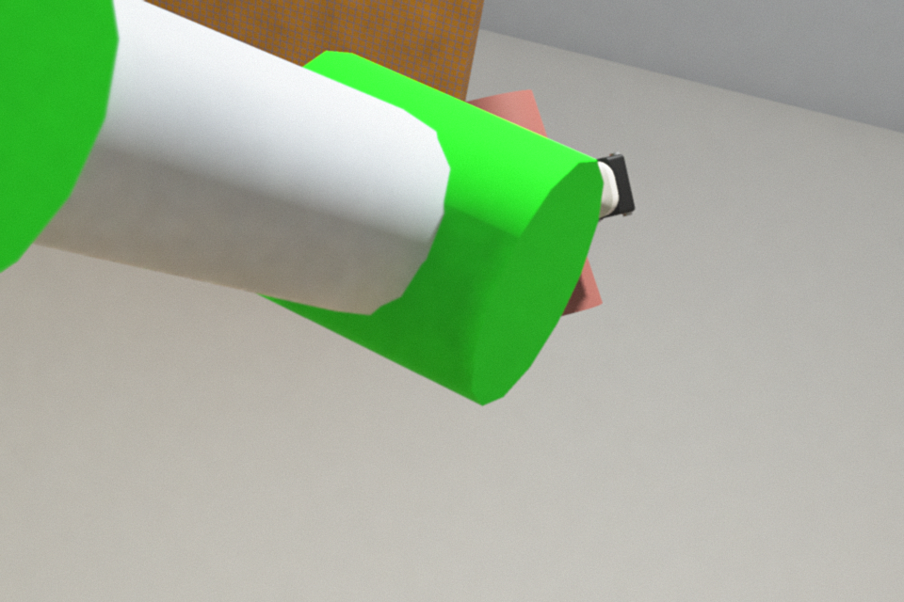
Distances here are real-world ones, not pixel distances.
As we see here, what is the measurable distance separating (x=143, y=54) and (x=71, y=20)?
42 mm

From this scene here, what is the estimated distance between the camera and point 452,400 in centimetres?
232.7

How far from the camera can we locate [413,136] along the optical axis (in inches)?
19.20

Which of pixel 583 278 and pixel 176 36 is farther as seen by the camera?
pixel 583 278

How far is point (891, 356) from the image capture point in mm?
2565

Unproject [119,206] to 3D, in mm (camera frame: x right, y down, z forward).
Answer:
(-78, -22, 390)

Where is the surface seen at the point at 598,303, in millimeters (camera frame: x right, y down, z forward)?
(69, 1, 788)

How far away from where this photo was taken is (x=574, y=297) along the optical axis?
774mm

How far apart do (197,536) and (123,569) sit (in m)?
0.103

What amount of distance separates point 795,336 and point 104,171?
2.275m

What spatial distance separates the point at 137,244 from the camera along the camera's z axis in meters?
0.409

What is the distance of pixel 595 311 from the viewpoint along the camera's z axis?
253.9cm

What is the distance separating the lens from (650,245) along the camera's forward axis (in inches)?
106.38

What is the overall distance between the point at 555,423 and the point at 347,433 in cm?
29.4

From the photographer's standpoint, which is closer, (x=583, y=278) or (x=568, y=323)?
(x=583, y=278)

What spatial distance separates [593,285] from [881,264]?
2.075m

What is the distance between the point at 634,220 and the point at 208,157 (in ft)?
7.799

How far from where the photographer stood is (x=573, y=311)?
0.772m

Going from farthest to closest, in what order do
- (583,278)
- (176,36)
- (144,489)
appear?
(144,489), (583,278), (176,36)

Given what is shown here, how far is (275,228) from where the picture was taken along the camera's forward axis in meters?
0.434

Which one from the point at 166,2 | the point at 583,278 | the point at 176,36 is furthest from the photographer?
the point at 166,2

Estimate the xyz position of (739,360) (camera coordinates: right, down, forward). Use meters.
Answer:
(0.431, 0.090, 2.499)
